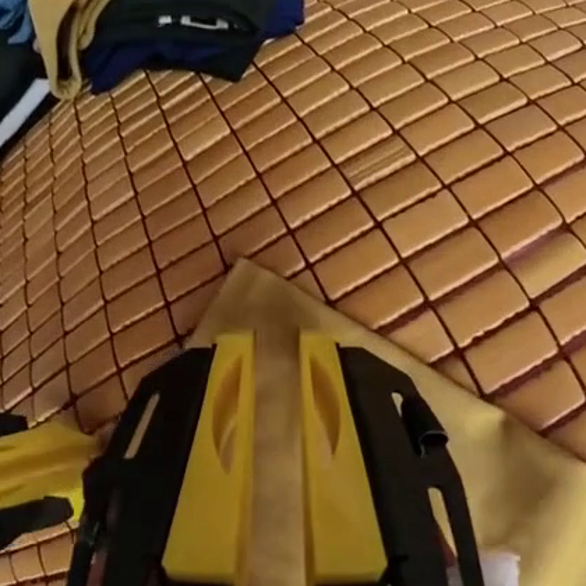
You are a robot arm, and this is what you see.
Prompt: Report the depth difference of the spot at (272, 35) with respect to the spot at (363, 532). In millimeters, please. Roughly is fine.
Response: 216 mm.

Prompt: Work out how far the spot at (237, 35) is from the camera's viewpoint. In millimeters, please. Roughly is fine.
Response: Maybe 255 mm.

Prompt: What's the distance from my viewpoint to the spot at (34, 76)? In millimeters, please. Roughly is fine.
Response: The spot at (34, 76) sits about 333 mm away.

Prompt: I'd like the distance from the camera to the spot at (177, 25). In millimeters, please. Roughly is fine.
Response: It's about 252 mm away.

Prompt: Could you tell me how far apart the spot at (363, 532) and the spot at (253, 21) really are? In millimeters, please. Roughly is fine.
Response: 292 mm

